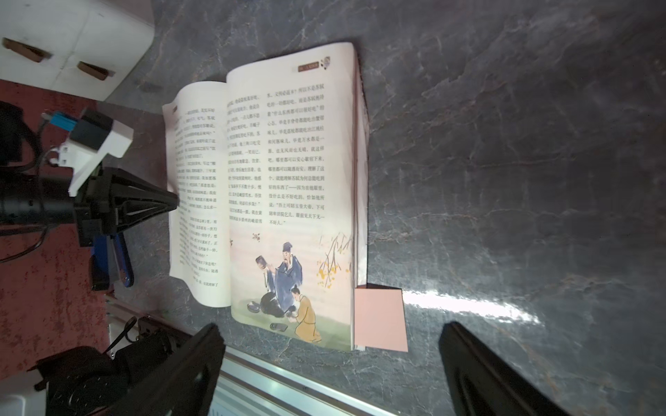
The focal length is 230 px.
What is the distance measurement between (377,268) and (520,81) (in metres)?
0.165

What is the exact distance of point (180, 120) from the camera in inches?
11.92

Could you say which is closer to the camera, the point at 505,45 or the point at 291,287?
the point at 505,45

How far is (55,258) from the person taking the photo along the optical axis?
523 mm

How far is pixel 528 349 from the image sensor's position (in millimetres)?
160

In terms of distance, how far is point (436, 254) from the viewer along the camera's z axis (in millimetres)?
187

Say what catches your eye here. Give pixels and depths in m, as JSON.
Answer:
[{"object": "open illustrated paper book", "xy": [288, 144], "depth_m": 0.245}, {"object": "pink square sticky note", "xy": [380, 319], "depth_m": 0.213}]

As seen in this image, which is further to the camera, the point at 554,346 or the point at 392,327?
the point at 392,327

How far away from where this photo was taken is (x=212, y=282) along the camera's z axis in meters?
0.311

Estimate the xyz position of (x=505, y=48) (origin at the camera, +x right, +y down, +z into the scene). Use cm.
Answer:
(11.9, -9.9, 15.7)

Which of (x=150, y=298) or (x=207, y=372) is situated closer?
(x=207, y=372)

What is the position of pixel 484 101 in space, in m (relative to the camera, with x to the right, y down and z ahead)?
(0.110, -0.068, 0.165)

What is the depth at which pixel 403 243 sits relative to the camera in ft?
0.655

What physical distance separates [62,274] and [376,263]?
28.77 inches

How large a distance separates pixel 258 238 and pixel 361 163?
13.9cm

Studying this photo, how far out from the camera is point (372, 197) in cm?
21.2

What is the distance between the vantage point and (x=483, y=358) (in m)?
0.073

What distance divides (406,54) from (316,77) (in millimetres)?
83
